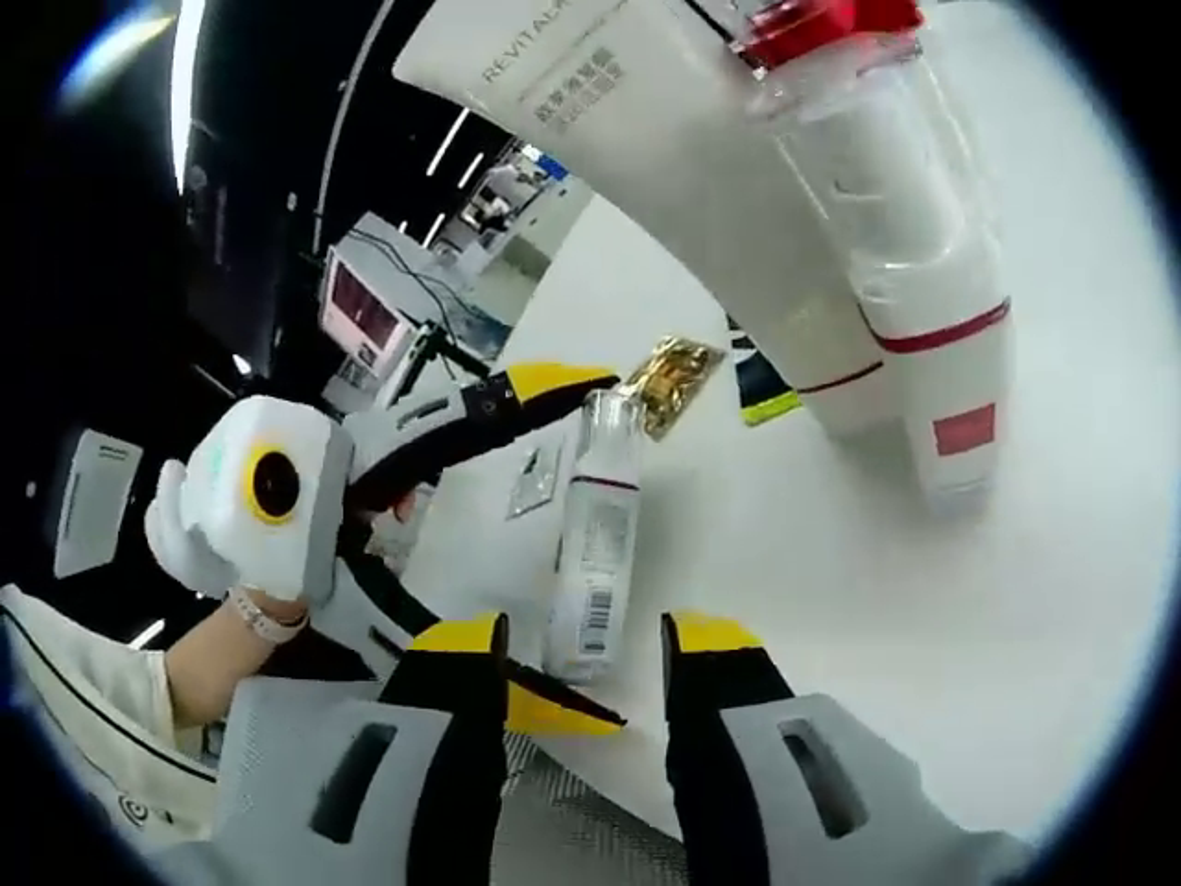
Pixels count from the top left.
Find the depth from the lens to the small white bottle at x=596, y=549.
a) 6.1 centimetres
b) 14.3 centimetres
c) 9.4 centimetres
b
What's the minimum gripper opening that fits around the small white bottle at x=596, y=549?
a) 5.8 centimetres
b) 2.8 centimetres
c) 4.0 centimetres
b
